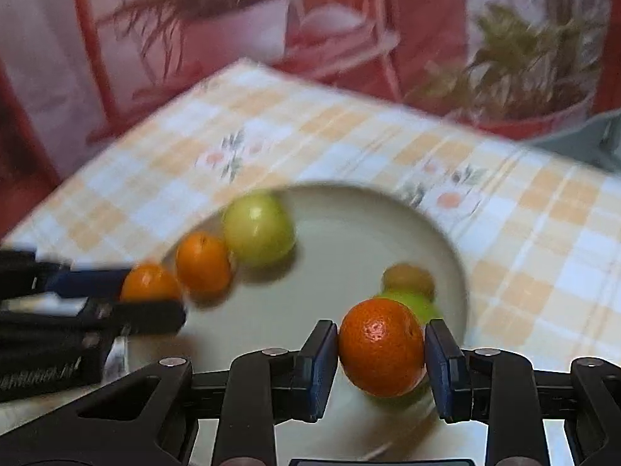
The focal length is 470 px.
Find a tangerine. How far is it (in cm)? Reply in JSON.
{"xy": [149, 280], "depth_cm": 21.4}
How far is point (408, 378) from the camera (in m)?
0.143
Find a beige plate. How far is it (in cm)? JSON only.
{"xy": [352, 231], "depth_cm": 30.2}
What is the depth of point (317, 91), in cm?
48.0
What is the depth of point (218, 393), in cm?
8.9
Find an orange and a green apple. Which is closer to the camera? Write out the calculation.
Orange: pixel (380, 339), depth ≈ 14.1 cm
Green apple: pixel (257, 228), depth ≈ 27.2 cm
Comparison: 14.1 < 27.2
Closer to the camera: orange
